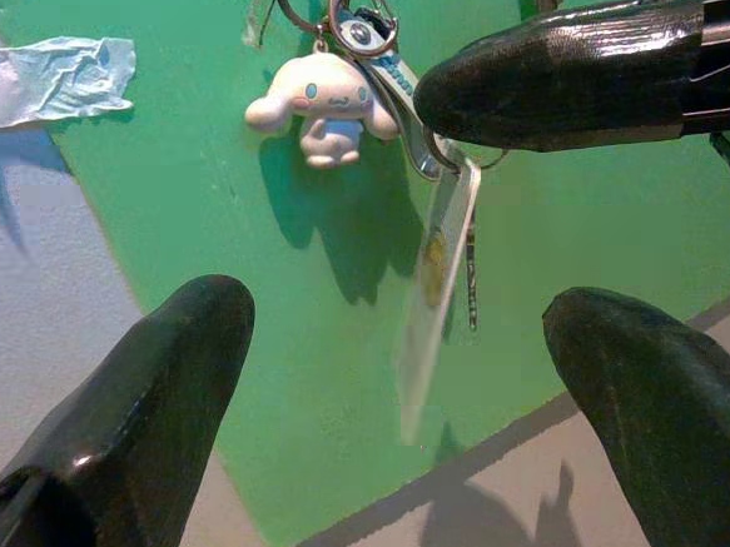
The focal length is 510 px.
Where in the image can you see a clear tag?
[433,286]

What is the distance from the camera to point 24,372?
0.200 metres

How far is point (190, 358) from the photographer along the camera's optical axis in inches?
2.87

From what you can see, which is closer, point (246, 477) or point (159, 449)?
point (159, 449)

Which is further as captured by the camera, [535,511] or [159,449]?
[535,511]

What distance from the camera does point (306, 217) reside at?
0.707 feet

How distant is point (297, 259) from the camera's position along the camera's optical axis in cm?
22.3

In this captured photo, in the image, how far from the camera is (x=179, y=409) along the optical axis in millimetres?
70

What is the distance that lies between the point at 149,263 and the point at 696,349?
0.181 m

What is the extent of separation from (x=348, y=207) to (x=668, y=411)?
6.56 inches

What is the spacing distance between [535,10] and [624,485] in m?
0.212

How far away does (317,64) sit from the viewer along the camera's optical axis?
0.574 ft

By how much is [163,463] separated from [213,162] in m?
0.144

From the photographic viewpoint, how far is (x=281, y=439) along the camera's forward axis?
263mm

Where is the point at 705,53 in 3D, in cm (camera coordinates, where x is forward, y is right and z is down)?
(10.6, 7.1, -4.6)

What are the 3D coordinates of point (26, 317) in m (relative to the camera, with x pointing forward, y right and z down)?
(0.192, -0.127, 0.016)

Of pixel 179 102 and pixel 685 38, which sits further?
pixel 179 102

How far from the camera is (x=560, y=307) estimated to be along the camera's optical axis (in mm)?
100
